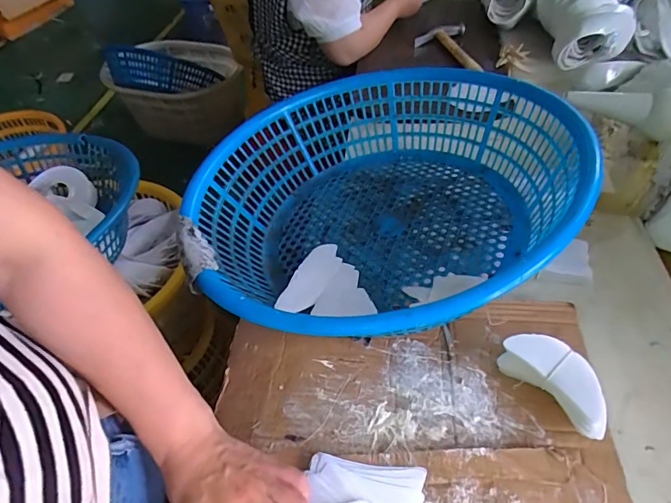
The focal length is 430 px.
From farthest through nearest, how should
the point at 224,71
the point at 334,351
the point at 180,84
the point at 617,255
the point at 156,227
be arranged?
the point at 224,71 > the point at 180,84 > the point at 156,227 > the point at 617,255 > the point at 334,351

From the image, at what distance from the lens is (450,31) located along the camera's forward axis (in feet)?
3.36

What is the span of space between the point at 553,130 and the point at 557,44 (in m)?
0.42

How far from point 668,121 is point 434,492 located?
564 mm

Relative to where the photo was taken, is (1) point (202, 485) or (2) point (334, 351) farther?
(2) point (334, 351)

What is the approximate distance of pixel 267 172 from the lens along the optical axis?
0.72 meters

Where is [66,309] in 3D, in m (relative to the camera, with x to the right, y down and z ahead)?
(-0.200, 0.043, 0.336)

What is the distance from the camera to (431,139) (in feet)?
2.43

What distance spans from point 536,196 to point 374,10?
71.6cm

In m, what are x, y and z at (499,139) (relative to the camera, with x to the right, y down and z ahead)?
(0.263, -0.179, 0.661)

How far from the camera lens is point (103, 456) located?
33.6cm

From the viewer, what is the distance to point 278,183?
2.416 ft

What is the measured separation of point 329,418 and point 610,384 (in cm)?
34.1

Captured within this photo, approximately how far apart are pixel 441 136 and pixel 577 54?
424 millimetres

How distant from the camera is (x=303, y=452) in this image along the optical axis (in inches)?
18.11

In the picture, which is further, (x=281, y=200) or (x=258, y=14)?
(x=258, y=14)

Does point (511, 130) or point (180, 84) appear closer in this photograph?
point (511, 130)

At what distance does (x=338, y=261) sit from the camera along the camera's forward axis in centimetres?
60.9

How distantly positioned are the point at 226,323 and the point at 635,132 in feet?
3.19

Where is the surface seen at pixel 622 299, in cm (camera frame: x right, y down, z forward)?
(39.6, 6.7, 55.9)

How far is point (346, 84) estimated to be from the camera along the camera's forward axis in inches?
29.25

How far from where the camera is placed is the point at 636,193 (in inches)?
23.73

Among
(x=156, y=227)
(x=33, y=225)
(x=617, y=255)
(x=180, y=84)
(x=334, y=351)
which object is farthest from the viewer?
(x=180, y=84)
